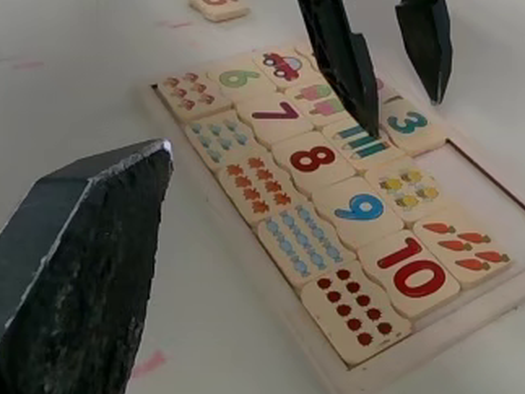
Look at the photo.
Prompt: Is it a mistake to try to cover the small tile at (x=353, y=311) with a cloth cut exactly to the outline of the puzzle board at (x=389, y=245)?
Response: no

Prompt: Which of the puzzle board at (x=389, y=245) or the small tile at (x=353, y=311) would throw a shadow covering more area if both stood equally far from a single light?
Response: the puzzle board

